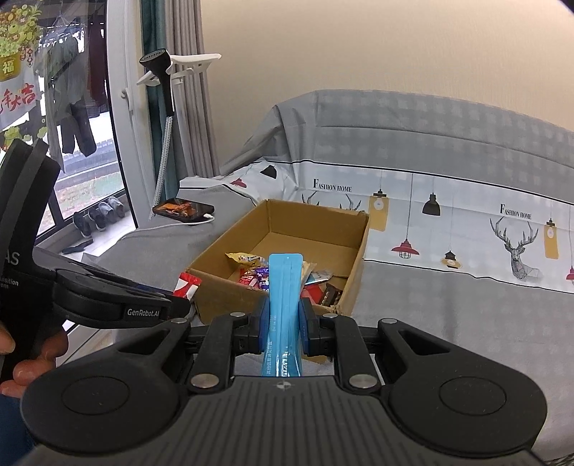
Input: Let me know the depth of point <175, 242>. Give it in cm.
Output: Around 50.5 centimeters.
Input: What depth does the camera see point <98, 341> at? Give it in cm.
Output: Around 96.8 centimeters.
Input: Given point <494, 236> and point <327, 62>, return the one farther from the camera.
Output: Point <327, 62>.
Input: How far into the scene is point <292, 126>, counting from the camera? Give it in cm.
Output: Around 83.3 centimeters.
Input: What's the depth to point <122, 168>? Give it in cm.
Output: Around 107.5 centimeters.
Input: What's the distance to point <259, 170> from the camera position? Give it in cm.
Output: Around 87.4 centimeters.
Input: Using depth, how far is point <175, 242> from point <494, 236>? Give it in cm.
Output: Around 85.7 centimeters.
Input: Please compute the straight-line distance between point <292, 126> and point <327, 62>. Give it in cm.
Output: Around 32.6 centimeters.
